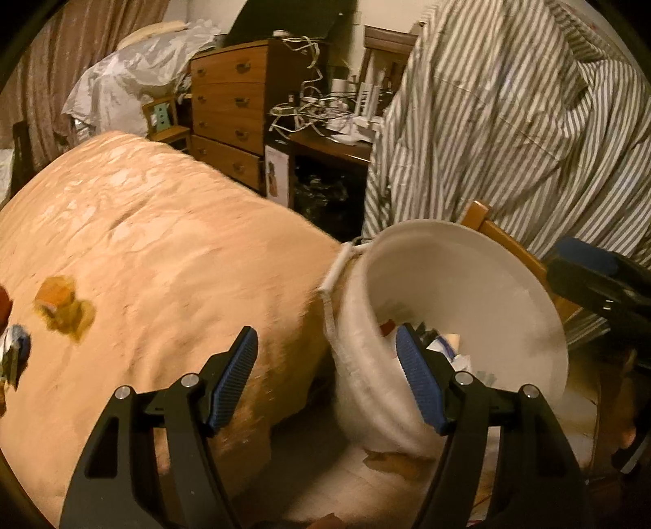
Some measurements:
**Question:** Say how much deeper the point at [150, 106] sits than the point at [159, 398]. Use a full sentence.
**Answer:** From the camera, the point at [150, 106] is more distant than the point at [159, 398] by 112.4 centimetres.

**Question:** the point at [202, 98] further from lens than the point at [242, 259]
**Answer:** yes

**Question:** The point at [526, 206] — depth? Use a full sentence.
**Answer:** Looking through the camera, the point at [526, 206] is about 48.1 centimetres away.

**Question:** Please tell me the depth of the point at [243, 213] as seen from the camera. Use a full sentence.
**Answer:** The z-distance from the camera to the point at [243, 213] is 28.6 centimetres.

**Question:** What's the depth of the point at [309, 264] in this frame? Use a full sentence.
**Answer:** The camera's distance to the point at [309, 264] comes out to 25.5 centimetres.

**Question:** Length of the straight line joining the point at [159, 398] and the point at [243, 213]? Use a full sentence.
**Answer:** distance from the point at [159, 398] to the point at [243, 213] is roughly 25.1 centimetres

